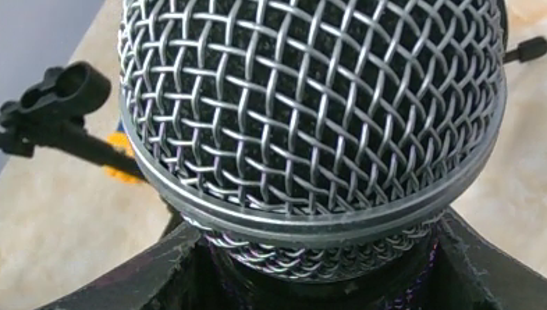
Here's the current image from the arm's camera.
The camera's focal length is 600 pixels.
What's the z-distance of the spot at 128,198 from the camera? (in centimetres)
62
Quick check: how far is the spot at 297,7 from the spot at 224,68? (in centimetres)
1
Has the spot at 297,7 got more than 10 centimetres of space between it and the camera?
no
how far away is the spot at 319,180 from the camera in this shot
(in centimetres)
7
